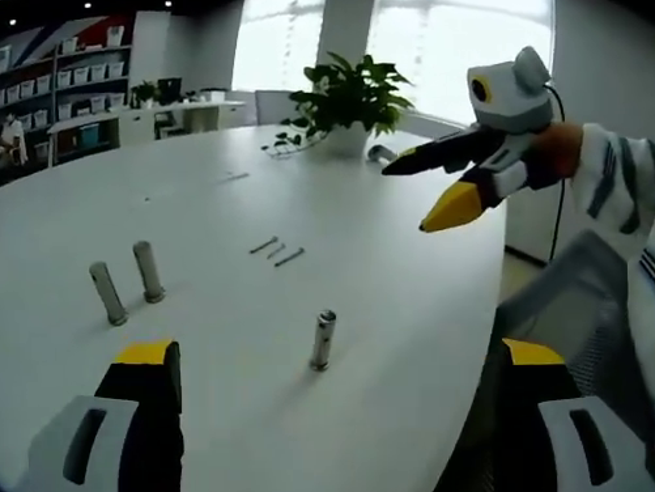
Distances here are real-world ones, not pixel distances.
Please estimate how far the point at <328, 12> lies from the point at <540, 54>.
Roughly 2.22 metres
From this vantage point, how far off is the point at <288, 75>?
Roughly 3.01 metres
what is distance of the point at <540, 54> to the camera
Roughly 1.34 metres
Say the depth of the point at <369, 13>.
Roughly 2.01 metres
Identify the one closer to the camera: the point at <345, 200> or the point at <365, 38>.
The point at <345, 200>
